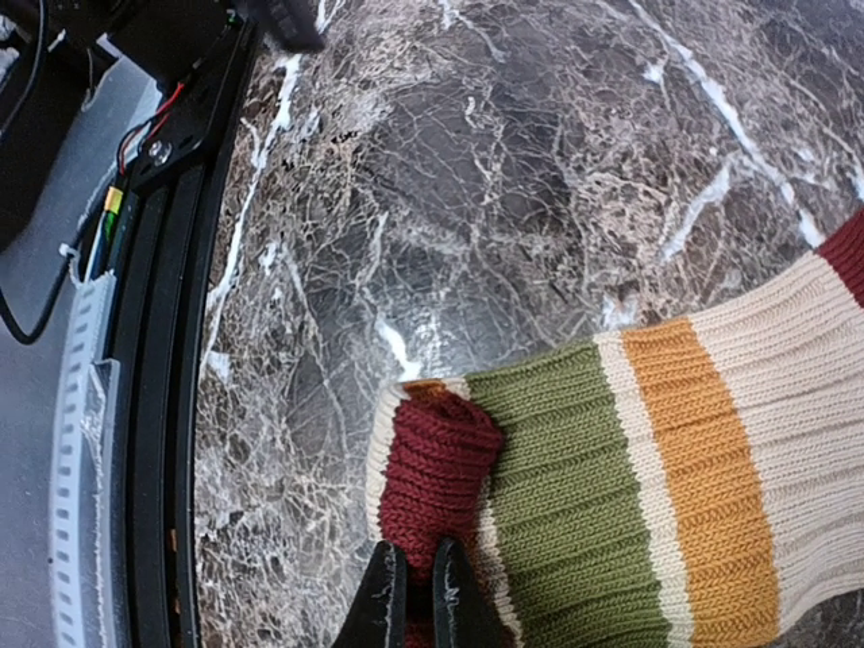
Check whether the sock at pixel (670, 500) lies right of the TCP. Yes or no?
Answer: yes
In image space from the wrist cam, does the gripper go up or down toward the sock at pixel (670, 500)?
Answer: up
